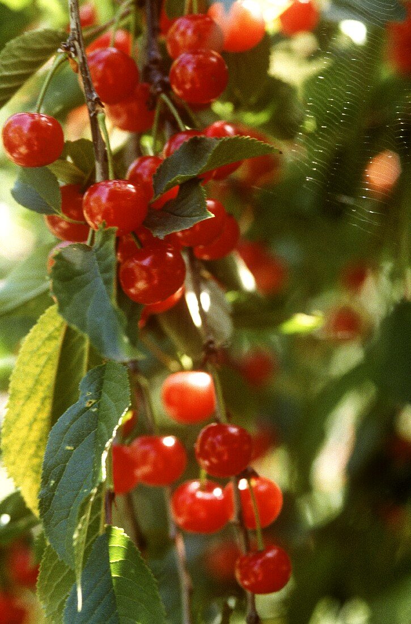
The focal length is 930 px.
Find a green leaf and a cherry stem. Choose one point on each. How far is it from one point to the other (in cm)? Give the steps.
Green leaf: pixel (80, 454), depth ≈ 25.4 cm
Cherry stem: pixel (256, 516), depth ≈ 31.1 cm
Difference in the image plane ≈ 5.9 cm
Depth difference = 31.1 - 25.4 = 5.7 cm
Distance = √(difference in the image plane² + depth difference²) = √(5.9² + 5.7²) = 8.2 cm
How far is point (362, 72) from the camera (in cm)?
34.7
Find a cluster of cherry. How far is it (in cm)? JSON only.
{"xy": [208, 492], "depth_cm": 33.7}
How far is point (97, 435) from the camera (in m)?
0.254
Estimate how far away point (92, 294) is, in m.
0.235
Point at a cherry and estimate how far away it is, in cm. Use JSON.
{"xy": [153, 273], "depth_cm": 26.9}
